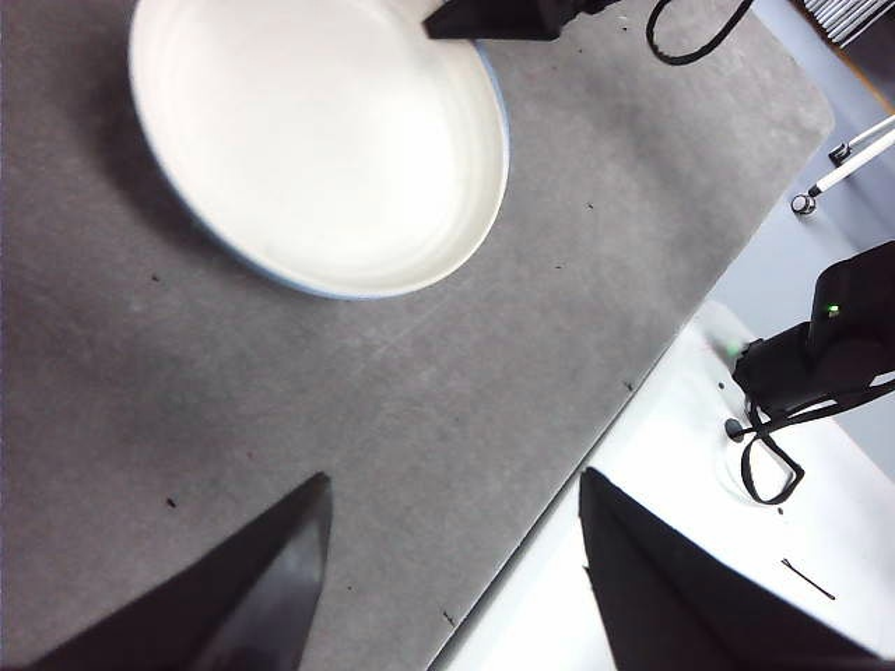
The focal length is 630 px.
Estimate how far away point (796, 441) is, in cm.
53.9
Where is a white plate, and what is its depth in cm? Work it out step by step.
Location: (333, 140)
Endpoints: (153, 148), (506, 148)
Span in the image = 506 - 153 = 353 px
Real span: about 21.8 cm
Distance = focal length * real span / span in the image = 630 * 21.8 / 353 = 38.9 cm
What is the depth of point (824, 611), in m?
0.476
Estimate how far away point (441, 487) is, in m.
0.378
